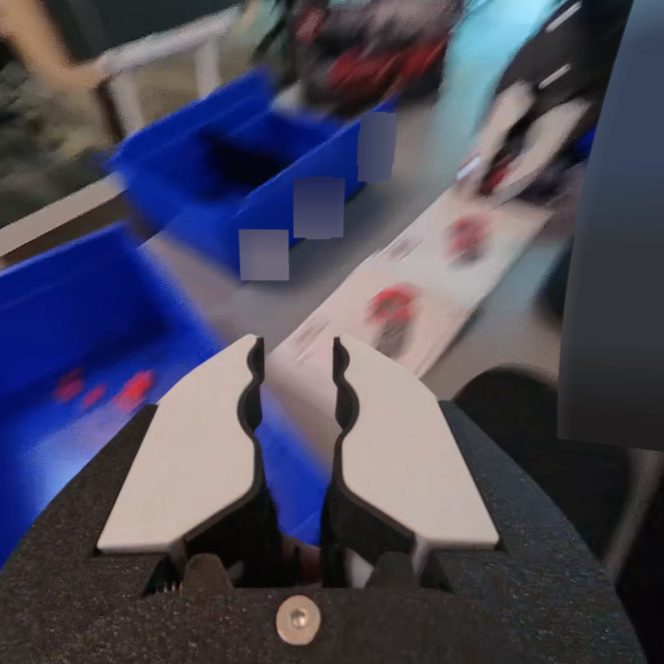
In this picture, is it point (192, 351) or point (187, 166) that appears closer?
point (192, 351)

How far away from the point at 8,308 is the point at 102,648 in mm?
340

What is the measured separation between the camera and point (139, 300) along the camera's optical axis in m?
0.348

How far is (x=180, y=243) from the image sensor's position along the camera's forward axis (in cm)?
45.1

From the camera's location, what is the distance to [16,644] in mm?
44

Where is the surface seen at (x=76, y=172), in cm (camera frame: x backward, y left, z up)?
(-202.0, 143.4, 87.7)

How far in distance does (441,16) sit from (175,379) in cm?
70.4

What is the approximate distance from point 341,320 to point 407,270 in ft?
0.343

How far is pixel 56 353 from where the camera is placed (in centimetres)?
32.4

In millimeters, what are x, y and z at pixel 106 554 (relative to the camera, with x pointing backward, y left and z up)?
(-56, 38, -38)

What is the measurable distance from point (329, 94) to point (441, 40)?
0.642ft

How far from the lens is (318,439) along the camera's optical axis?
297 mm

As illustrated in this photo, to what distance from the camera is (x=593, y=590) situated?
56 mm

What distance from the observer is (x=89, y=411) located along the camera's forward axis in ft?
0.998

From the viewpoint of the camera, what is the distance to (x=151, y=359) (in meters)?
0.340

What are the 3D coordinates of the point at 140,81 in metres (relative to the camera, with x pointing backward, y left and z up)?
(-2.869, 1.477, 1.883)

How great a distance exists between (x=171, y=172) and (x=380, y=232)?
284 millimetres

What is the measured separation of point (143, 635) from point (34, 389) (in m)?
0.375

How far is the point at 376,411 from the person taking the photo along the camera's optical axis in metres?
0.091
